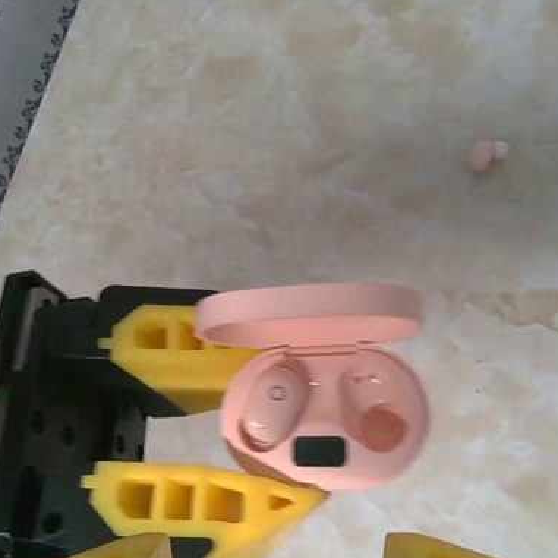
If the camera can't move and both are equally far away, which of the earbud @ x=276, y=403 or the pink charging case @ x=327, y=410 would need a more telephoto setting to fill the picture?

the earbud

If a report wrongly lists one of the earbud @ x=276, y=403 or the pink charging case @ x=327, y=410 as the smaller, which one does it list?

the pink charging case

